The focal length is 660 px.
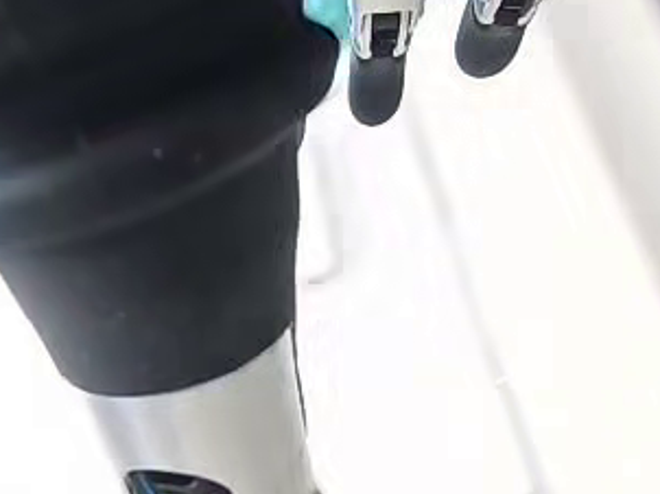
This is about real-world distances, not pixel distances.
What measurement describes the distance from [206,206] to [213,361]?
0.059ft

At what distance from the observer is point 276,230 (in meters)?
0.068

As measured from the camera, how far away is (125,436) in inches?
2.73

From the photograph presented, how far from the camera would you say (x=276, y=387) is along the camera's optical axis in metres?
0.077

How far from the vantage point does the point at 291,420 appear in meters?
0.080

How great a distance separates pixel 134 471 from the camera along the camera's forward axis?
7.1 cm

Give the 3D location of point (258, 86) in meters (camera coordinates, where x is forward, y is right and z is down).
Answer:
(0.059, -0.006, -0.013)

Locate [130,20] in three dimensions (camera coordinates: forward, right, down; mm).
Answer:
(51, -15, -17)

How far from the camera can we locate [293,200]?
7.0 cm

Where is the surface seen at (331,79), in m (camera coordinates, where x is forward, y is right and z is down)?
(0.067, 0.000, -0.015)

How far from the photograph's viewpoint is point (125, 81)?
0.053 m

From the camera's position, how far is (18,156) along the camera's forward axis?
2.12 inches

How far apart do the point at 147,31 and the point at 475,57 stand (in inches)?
6.56

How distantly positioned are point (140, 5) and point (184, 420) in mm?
41

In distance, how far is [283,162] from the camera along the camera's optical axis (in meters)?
0.065
